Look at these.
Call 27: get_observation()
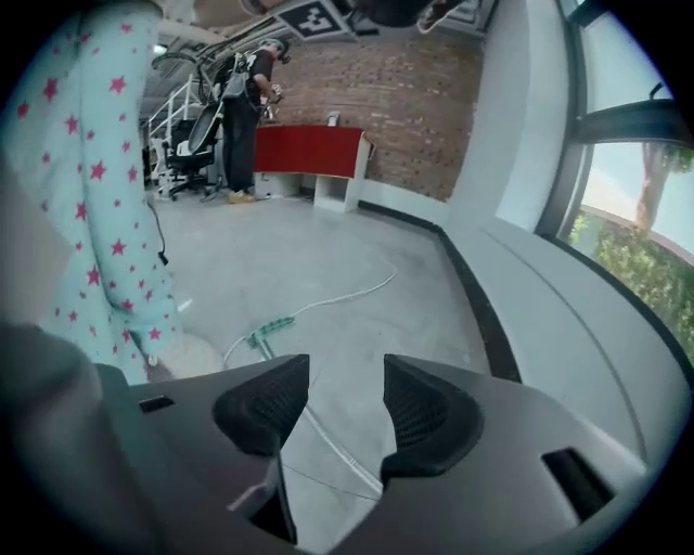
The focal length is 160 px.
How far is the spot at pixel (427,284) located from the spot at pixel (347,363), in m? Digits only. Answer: 0.529
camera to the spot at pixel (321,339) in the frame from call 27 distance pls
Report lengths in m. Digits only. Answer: 0.391
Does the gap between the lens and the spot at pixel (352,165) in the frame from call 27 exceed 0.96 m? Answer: Yes
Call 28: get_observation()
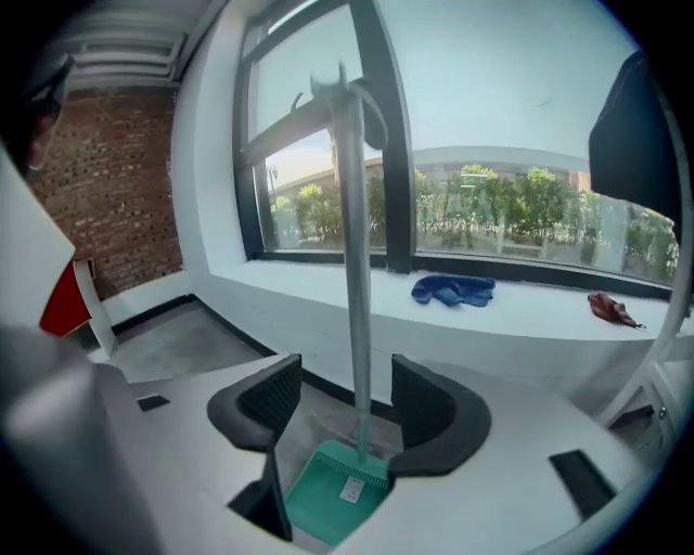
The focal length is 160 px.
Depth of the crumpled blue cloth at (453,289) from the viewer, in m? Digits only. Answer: 0.353
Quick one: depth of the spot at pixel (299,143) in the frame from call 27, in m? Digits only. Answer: 1.356
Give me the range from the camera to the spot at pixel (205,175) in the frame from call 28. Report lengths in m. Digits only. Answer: 0.699
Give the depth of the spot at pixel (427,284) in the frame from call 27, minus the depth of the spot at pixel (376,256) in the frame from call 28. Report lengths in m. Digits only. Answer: 0.104
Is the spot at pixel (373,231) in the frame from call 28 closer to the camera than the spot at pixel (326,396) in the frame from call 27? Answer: No
